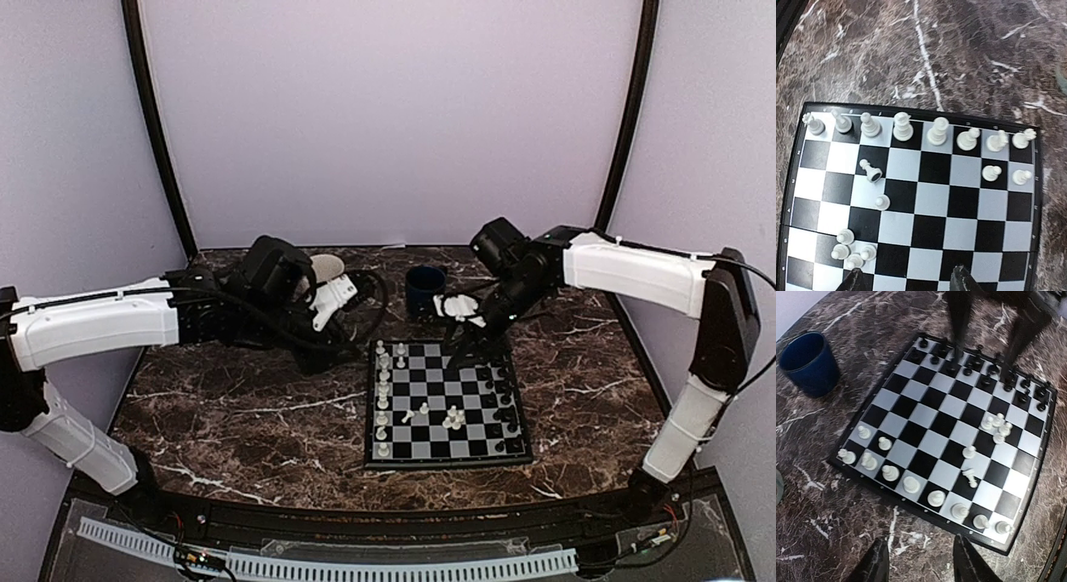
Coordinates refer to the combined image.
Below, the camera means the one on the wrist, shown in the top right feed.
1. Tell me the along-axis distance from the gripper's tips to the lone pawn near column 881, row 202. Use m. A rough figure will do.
About 0.10 m
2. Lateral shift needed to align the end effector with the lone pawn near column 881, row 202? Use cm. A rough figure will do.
Left: 2 cm
